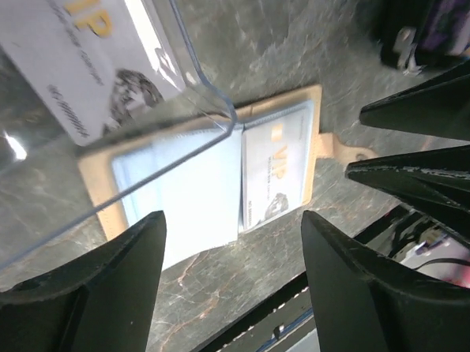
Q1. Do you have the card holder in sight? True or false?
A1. True

